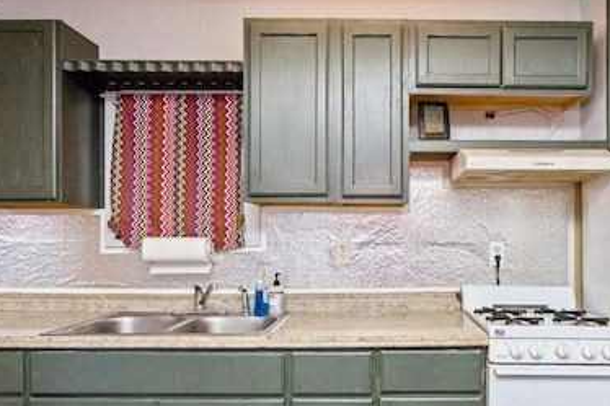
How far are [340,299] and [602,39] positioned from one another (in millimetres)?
1628

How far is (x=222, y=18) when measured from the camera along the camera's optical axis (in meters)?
3.04

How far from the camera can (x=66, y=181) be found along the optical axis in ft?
9.12

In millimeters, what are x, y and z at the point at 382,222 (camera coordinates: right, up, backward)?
(372, -95, -2876)

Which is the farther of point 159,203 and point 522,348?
point 159,203

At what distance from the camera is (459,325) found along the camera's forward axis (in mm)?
2365

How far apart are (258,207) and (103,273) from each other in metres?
0.80

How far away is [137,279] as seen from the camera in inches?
118

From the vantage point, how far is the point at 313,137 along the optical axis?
2.60 meters

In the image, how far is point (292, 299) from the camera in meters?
2.87

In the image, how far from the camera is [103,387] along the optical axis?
225cm

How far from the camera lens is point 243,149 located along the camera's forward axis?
263 cm

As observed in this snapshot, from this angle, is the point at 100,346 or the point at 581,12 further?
the point at 581,12

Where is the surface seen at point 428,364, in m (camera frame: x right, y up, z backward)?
(0.44, -0.58, -2.13)

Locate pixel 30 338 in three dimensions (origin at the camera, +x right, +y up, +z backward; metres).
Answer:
(-0.97, -0.49, -2.29)

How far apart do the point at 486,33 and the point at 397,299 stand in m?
1.24

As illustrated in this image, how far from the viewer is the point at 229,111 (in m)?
2.98

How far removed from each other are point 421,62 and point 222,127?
99 centimetres

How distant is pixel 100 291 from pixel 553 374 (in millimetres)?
2081

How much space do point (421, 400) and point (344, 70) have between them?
1371 mm

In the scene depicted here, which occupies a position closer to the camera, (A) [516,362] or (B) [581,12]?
(A) [516,362]
